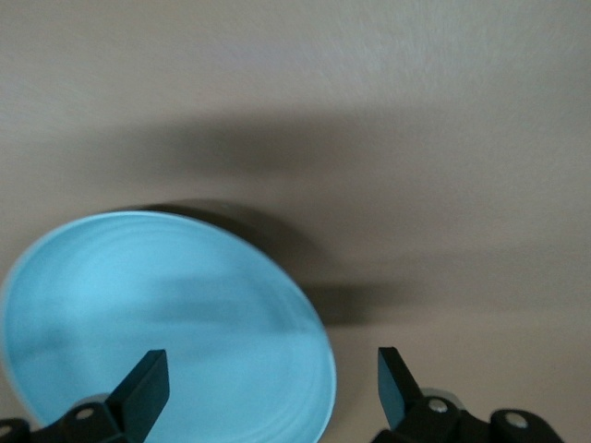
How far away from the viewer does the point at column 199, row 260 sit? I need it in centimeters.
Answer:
20.8 cm
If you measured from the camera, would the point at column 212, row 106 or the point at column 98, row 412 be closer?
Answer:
the point at column 98, row 412
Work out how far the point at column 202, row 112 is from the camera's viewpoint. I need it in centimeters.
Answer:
18.3 cm
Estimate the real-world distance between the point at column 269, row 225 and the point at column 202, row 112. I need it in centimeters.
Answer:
6.9 cm
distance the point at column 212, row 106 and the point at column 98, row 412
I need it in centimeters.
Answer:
14.0 cm
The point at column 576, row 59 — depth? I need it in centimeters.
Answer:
16.1 cm
